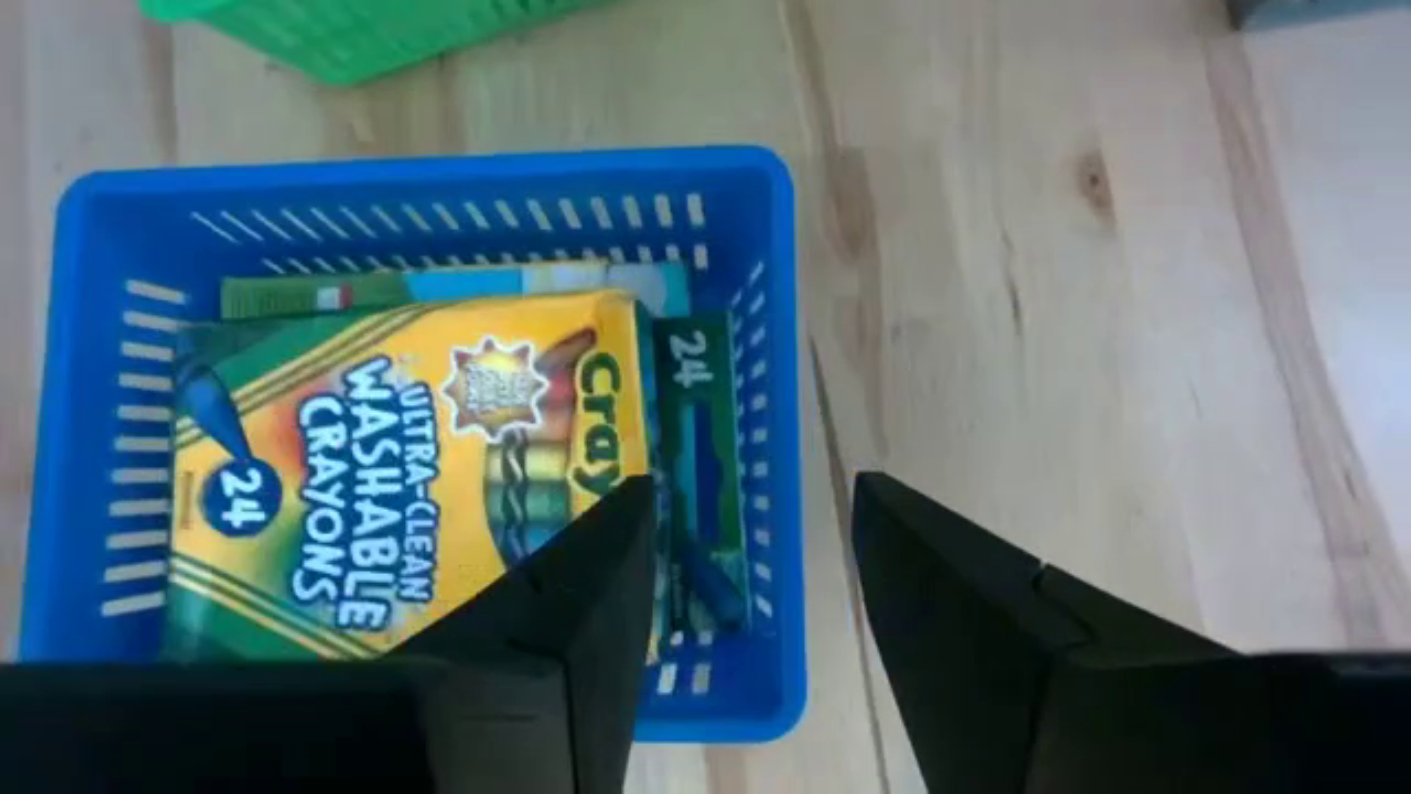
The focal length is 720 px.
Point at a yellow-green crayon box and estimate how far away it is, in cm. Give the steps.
Location: (437, 431)
Edge pixels: (175, 495), (646, 462)
Size in the image = sqrt((646 - 175)^2 + (495 - 462)^2) = 472 px
Real size ≈ 10.0 cm
Distance = focal length * real size / size in the image = 720 * 10.0 / 472 = 15.3 cm
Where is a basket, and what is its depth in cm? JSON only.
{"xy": [164, 230], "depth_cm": 15.7}
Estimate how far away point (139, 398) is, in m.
0.15
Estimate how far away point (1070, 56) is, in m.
0.21
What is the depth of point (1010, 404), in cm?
19.6
